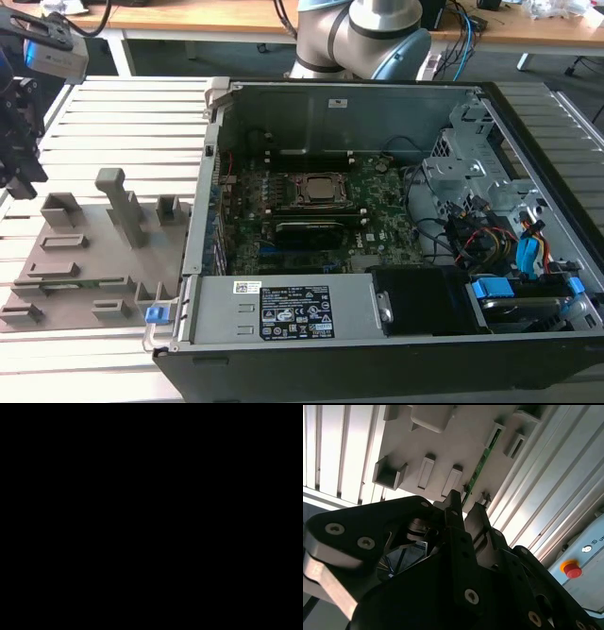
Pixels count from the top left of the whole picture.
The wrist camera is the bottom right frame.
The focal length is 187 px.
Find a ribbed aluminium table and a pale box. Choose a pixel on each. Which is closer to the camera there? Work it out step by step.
Ribbed aluminium table: at (331, 451), depth ≈ 30.9 cm
Pale box: at (430, 414), depth ≈ 14.6 cm
Compare the depths: 14.6 < 30.9
Closer to the camera: pale box
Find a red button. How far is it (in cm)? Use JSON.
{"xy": [572, 570], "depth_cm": 34.8}
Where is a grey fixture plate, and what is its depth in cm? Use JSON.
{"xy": [458, 447], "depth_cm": 29.0}
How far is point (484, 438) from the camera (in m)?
0.281
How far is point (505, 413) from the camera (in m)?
0.264
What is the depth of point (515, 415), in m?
0.264
